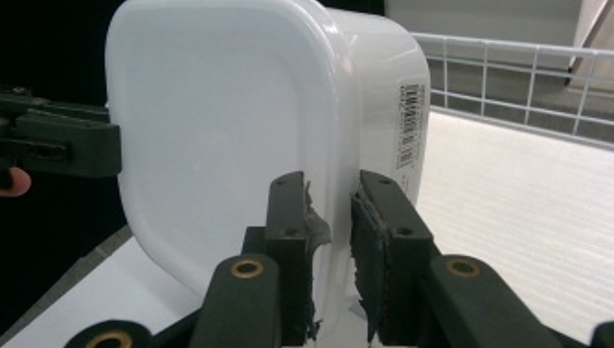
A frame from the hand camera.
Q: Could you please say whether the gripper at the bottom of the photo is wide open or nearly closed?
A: The gripper is nearly closed, with just a narrow gap between its jaws.
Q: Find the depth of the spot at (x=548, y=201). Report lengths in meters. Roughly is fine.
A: 0.20 meters.
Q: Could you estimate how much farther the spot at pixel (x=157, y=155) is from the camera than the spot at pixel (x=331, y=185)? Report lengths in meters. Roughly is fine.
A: 0.08 meters.
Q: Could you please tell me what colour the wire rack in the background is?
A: The wire rack in the background is white.
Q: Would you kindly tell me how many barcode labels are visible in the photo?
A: There is one barcode label visible.
